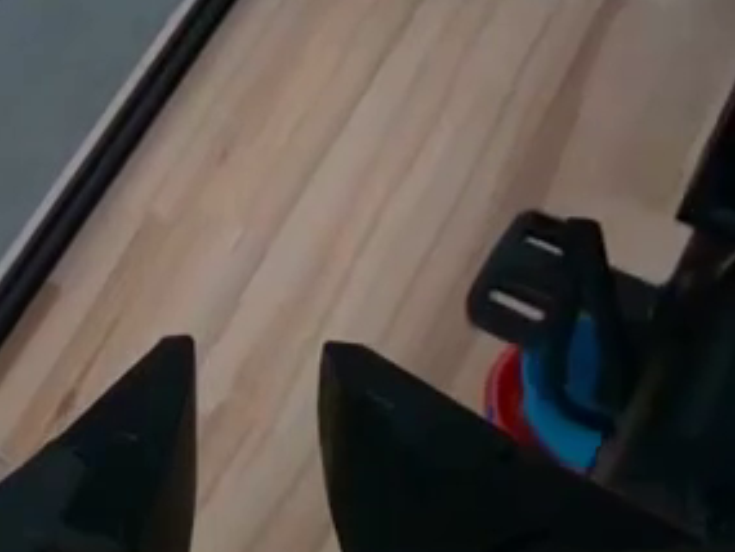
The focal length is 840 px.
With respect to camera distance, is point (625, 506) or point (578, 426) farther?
point (578, 426)

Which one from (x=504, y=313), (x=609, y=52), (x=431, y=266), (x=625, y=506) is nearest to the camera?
(x=625, y=506)

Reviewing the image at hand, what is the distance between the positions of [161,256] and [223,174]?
0.247 ft

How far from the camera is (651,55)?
61.3 cm

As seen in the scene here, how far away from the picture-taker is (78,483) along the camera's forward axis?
6.3 centimetres

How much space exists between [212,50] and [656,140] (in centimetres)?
31.8

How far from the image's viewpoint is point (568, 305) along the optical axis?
1.119ft

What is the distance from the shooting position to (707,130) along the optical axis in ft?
1.933

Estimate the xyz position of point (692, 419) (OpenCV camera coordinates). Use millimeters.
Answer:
(70, 31, 204)

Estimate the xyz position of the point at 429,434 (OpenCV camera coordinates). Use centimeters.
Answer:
(0.5, 1.5, 8.1)

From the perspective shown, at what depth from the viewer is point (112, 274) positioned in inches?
22.14

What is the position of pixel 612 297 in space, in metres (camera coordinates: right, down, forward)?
(0.091, 0.008, 0.345)

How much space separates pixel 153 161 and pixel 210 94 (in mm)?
69

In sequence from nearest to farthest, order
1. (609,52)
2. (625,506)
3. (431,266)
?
(625,506) < (431,266) < (609,52)

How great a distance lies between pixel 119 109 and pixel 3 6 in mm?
1410

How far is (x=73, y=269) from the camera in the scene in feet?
1.851

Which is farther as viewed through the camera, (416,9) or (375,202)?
(416,9)

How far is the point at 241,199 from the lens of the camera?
1.908 ft

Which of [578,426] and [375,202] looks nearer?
[578,426]

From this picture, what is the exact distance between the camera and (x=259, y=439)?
516 millimetres

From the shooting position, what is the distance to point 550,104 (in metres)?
0.602

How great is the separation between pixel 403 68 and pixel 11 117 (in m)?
1.281

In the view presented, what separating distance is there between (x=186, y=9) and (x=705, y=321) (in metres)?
0.516
